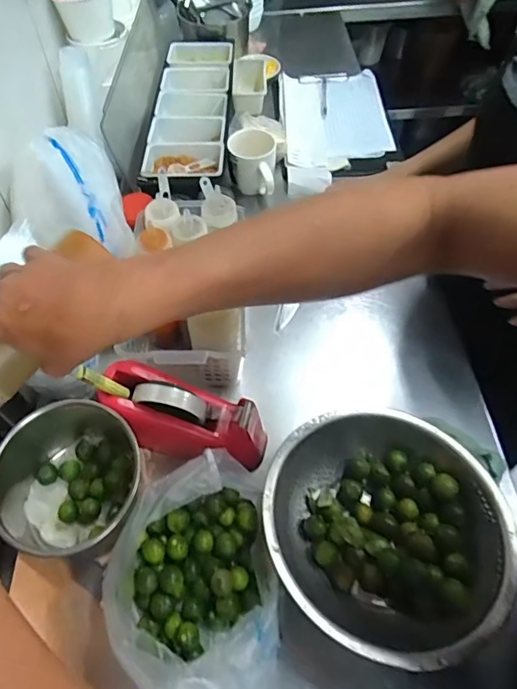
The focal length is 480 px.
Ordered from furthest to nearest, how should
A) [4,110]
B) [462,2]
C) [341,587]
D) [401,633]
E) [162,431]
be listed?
[462,2] > [4,110] > [162,431] > [341,587] > [401,633]

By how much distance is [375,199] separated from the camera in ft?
1.07

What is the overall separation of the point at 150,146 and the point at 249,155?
7.74 inches

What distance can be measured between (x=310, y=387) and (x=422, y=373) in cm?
15.5

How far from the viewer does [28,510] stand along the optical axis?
57.3 cm

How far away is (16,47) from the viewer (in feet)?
2.13

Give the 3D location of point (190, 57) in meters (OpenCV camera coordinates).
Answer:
(-0.149, -0.634, 0.968)

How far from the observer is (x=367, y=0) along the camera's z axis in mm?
1251

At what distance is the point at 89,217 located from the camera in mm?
537

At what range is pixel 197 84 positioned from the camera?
93.4 cm

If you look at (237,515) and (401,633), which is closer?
(401,633)

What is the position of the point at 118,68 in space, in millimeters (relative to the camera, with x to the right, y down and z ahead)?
(-241, -479, 750)

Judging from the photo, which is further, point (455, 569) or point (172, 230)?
point (172, 230)

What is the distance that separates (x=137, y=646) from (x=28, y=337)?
30.4 cm

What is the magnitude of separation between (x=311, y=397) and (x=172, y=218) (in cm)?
33.4

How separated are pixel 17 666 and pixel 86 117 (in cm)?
74.5

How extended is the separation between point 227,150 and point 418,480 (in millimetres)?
589

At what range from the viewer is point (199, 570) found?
539mm

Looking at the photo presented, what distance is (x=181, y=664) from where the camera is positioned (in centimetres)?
46.1

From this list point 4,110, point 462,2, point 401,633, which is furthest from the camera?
point 462,2

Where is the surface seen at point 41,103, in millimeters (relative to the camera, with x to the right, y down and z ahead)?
(-360, -404, 716)

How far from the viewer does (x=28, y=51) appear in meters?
0.67

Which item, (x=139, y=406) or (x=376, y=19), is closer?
(x=139, y=406)
